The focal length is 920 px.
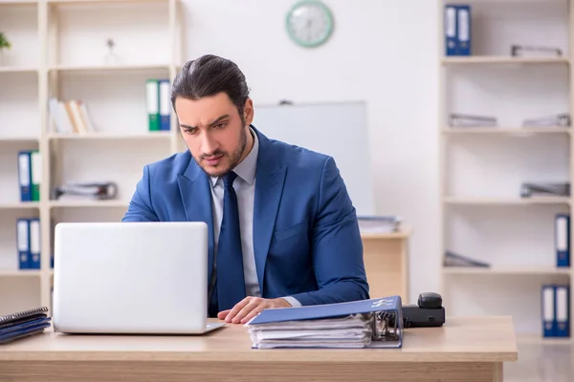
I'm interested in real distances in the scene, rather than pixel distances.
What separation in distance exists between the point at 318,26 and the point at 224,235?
3411 millimetres

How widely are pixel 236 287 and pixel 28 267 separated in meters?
3.50

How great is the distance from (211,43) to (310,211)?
344cm

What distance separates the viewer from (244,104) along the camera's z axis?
2.32 metres

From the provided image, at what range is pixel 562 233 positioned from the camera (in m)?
5.27

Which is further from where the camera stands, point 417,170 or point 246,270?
point 417,170

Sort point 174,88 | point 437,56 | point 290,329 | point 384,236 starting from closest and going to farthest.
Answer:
point 290,329 < point 174,88 < point 384,236 < point 437,56

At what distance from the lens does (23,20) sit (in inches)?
226

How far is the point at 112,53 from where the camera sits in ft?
18.5

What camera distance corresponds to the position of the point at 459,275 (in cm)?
554

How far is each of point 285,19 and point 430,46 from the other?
2.91ft

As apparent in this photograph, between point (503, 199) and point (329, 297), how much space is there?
10.6ft

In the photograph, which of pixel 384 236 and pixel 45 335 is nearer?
pixel 45 335

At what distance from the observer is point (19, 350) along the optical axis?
176cm

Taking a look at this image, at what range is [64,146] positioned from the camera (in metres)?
5.73

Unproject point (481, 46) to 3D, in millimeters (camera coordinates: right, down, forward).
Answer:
(1164, -866, 5496)

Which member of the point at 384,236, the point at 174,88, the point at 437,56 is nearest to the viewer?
the point at 174,88

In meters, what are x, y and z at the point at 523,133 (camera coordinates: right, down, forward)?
(1.40, -0.34, 5.45)

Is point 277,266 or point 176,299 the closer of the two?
point 176,299

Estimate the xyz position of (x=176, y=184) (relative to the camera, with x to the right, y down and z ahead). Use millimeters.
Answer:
(-288, -16, 2396)

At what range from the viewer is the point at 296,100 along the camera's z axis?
555 cm

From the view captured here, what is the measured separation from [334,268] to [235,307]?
35cm

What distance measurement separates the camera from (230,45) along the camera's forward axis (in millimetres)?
5594
